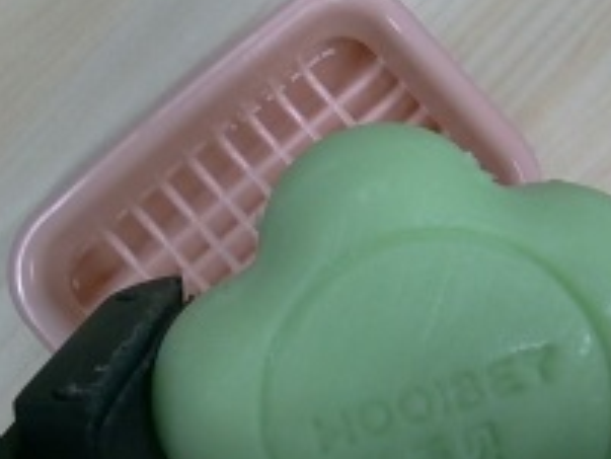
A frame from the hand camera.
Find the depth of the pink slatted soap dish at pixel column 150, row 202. 180 millimeters
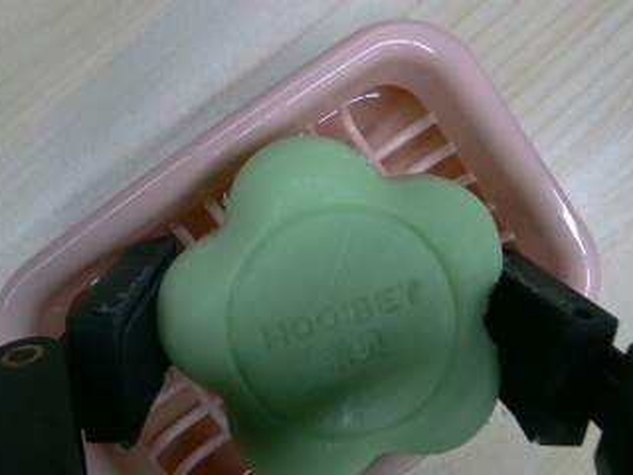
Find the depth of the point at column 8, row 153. 110 millimeters
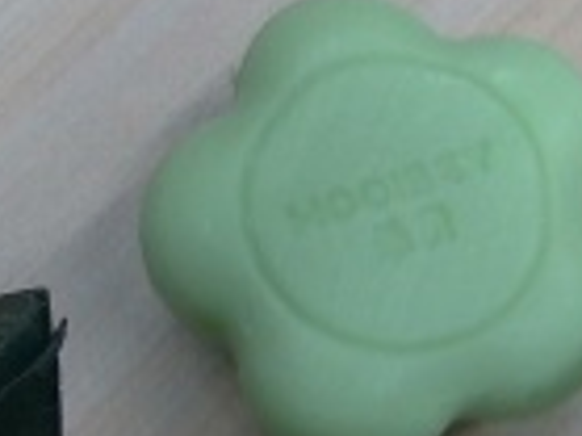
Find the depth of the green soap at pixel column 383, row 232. 112 millimeters
